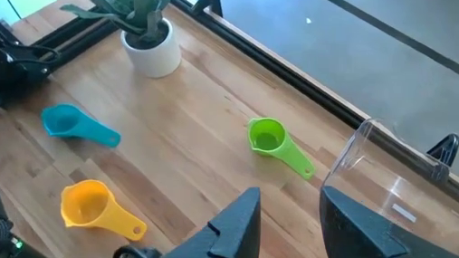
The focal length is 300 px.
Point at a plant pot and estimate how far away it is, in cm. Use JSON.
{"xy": [156, 62], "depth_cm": 56.7}
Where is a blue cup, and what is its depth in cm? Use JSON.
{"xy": [67, 123], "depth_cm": 52.7}
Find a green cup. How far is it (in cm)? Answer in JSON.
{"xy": [272, 143], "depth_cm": 53.5}
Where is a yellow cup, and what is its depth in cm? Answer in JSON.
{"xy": [91, 210], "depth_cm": 47.8}
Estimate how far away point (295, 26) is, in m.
1.855
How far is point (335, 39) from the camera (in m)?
1.808
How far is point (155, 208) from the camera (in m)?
0.484
